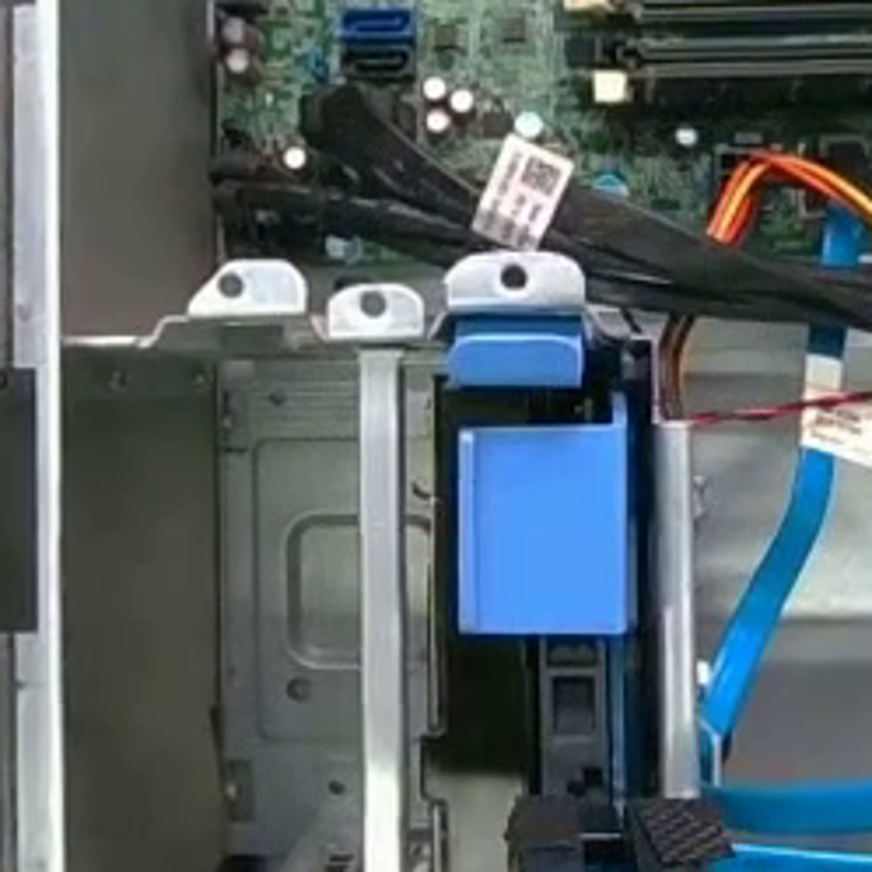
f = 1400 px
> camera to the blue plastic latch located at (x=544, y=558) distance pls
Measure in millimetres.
Roughly 174 millimetres.
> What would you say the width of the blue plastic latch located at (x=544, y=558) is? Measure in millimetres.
That'd be about 21 millimetres.
